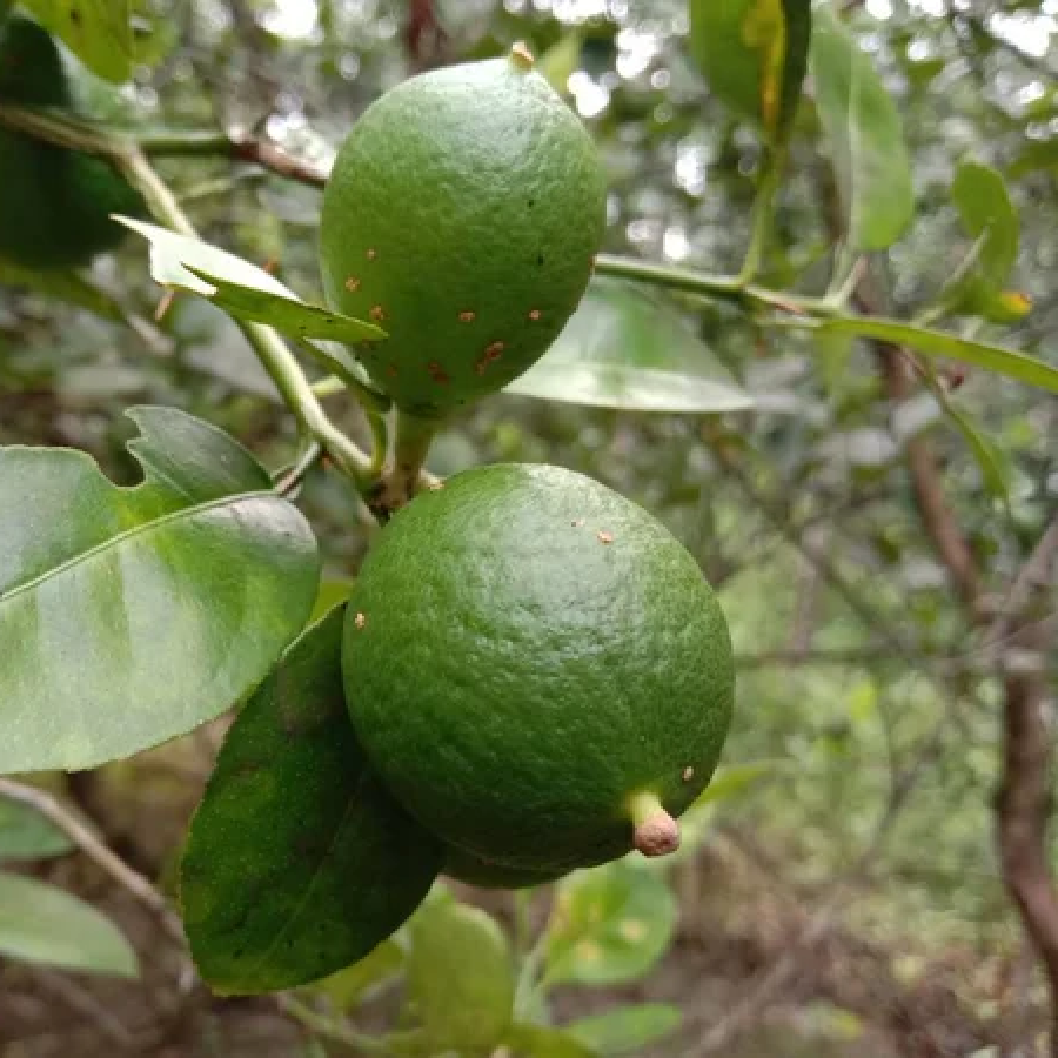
How far into the scene is the lime with brown spots at pixel 537,668, counting from the camera? Measure in m. No need to be exact. Answer in JSON.
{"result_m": 0.21}
Estimate depth: the thin stem at pixel 252,330. Measure in m. No need to be exact. Answer in JSON.
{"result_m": 0.26}
Please tell me the depth of the green leaf at pixel 41,598 as seen from the camera. Measure in m. No need to be exact. Answer in JSON.
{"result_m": 0.21}
Give an estimate of the distance between the green leaf at pixel 41,598 and the lime with brown spots at pixel 537,668. Measure in m. No need to be exact. Answer in JSON.
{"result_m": 0.06}
Let me know the depth of the surface at 236,793. Measure in m. No need to be exact. Answer in JSON.
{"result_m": 0.22}
Depth reading at the surface at 186,692? Measure in m. No need to be exact. Answer in JSON.
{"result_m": 0.21}
